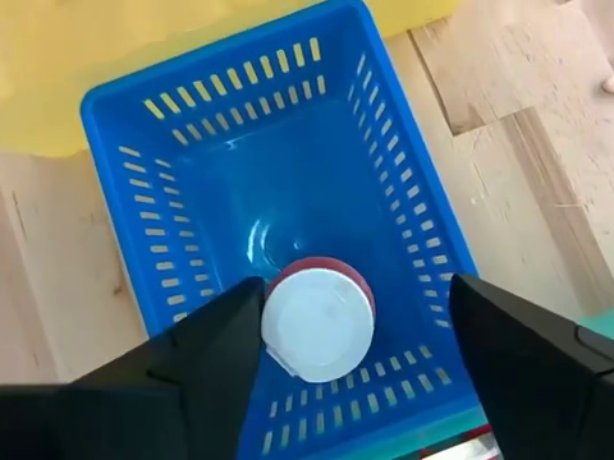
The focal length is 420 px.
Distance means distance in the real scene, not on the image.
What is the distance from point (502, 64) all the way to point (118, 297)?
0.223m

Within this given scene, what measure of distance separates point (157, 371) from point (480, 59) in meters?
0.209

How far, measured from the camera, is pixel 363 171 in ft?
0.657

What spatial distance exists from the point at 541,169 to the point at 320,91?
0.374 ft

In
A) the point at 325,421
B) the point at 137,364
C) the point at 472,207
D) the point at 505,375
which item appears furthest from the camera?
the point at 472,207

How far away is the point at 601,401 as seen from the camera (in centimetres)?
5.9

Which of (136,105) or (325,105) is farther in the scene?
(325,105)

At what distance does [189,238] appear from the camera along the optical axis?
0.629 ft

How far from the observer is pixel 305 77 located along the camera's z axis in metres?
0.184

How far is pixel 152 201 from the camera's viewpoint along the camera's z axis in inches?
6.77

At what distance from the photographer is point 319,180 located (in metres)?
0.203

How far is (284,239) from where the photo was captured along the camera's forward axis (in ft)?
0.664

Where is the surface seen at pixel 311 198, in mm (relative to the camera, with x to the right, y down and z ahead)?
(2, -15, 202)

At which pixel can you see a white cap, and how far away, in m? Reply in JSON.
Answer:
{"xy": [319, 318], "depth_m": 0.100}

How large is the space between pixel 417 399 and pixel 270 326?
7.7cm

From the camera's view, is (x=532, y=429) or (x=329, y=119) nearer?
(x=532, y=429)

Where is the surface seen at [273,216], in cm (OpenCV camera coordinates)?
(-1.6, -0.7, 20.3)

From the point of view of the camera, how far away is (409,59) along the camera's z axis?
207 millimetres
